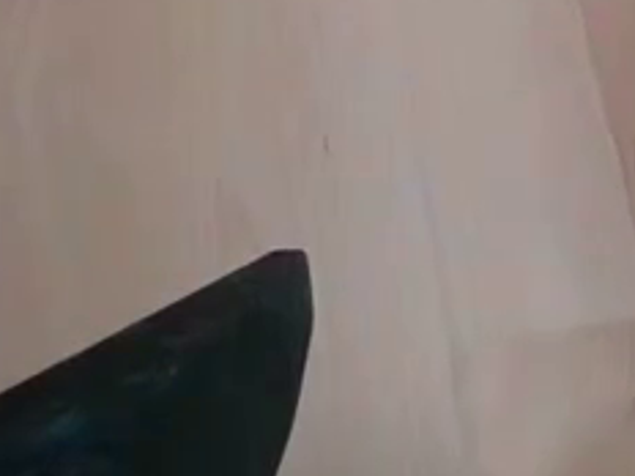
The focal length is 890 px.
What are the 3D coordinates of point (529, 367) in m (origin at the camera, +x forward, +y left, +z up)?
(0.191, -0.046, -0.028)

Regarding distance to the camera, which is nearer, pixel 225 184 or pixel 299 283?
pixel 299 283

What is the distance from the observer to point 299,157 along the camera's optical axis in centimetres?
21.2

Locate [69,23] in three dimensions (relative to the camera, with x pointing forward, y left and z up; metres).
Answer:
(0.229, 0.058, 0.052)

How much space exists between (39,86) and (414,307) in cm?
10.2

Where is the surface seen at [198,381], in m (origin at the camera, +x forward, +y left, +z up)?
(0.085, 0.010, -0.012)

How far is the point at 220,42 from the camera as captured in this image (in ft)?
0.736

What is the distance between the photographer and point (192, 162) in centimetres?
21.4

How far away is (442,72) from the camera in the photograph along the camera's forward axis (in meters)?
0.216

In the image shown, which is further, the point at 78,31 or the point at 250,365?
the point at 78,31

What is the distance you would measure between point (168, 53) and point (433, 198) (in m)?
0.073

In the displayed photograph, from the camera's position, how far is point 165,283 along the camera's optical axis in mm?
205

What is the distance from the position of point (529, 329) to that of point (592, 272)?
0.020 metres

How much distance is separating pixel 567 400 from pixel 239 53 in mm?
113

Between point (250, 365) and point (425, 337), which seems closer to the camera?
point (250, 365)

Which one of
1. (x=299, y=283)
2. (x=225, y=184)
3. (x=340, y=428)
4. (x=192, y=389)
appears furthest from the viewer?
(x=225, y=184)

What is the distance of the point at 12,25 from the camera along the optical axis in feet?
0.755

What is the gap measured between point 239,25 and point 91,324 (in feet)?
0.255

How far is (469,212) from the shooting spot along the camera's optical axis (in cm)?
20.4

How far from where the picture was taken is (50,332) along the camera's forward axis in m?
0.204

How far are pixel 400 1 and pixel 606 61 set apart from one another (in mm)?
54

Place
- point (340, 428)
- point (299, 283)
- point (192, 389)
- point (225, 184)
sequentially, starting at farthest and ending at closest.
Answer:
1. point (225, 184)
2. point (340, 428)
3. point (299, 283)
4. point (192, 389)

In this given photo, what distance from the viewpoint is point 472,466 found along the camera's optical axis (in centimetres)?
18.6
